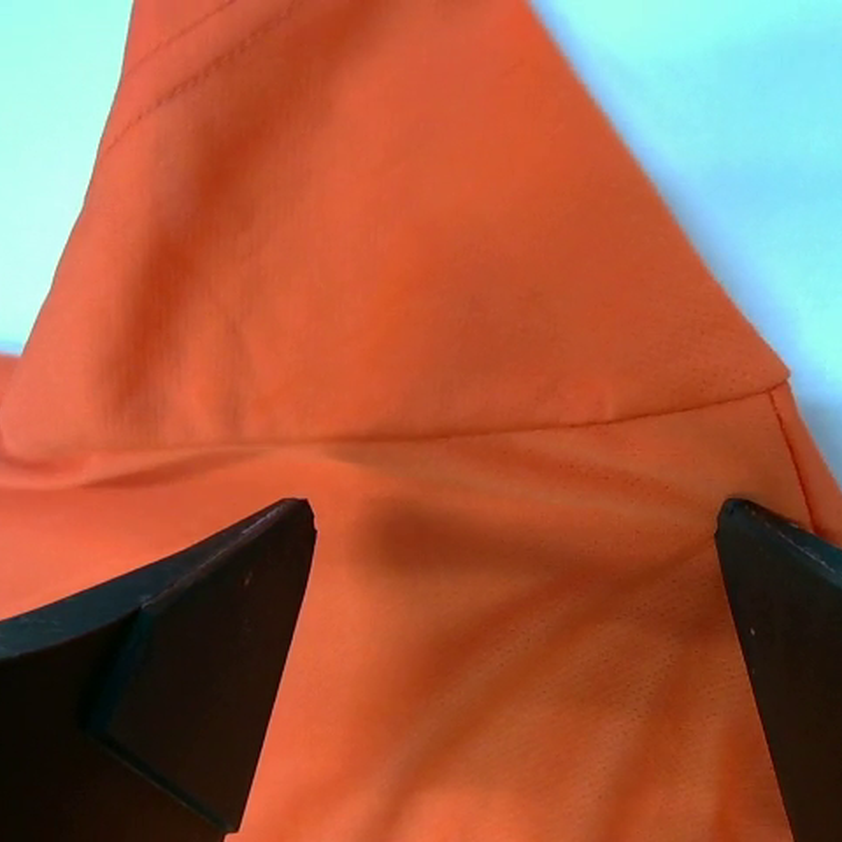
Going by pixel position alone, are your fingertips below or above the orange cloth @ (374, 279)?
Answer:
below
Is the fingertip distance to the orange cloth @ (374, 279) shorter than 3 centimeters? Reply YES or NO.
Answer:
NO
